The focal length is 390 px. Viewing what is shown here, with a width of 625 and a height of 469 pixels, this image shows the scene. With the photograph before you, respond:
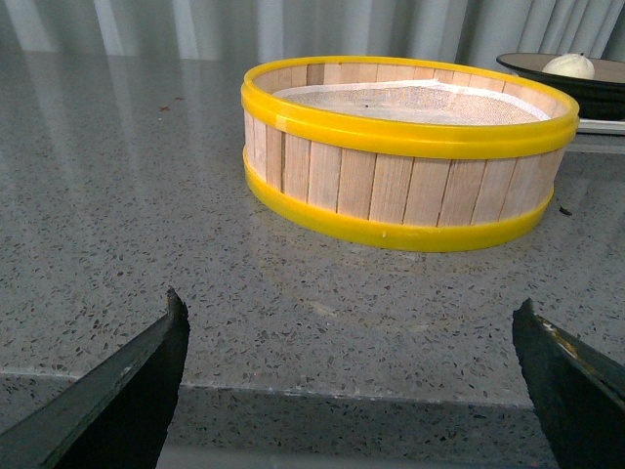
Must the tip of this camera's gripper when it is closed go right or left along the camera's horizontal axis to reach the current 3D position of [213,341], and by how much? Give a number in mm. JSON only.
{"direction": "left", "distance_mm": 48}

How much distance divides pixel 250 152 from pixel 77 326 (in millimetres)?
141

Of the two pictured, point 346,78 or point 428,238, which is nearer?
point 428,238

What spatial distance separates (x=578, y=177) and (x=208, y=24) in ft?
2.153

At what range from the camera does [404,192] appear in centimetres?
19.6

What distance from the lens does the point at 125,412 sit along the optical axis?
0.071m

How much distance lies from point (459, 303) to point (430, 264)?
31 millimetres

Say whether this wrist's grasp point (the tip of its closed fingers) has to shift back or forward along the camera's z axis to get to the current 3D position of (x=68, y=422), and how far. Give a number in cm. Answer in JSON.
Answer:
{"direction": "back", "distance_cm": 4.0}

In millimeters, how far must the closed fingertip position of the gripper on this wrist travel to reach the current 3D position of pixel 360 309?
72

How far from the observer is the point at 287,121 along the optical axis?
0.667ft

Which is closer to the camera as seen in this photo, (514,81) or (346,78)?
(514,81)

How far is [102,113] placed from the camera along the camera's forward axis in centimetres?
41.2

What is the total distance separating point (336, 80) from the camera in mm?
362

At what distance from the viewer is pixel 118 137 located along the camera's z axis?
35.0cm

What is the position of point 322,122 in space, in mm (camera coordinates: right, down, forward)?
(5, -58, 193)

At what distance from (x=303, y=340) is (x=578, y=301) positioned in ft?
0.439

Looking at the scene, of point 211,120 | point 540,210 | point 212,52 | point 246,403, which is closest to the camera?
point 246,403

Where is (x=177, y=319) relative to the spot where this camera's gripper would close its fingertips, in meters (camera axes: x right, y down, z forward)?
(-0.040, -0.003, -0.011)

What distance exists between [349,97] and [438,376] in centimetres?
28.7

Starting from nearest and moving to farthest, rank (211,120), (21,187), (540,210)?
(540,210), (21,187), (211,120)

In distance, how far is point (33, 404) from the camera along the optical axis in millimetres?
144

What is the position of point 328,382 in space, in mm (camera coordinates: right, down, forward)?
(6, 51, 140)

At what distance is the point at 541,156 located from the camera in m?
0.201

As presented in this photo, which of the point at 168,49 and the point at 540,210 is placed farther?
the point at 168,49

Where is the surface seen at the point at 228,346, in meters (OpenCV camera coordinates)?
(-0.033, 0.041, 0.152)

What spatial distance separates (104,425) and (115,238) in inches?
6.53

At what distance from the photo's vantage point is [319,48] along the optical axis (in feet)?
2.351
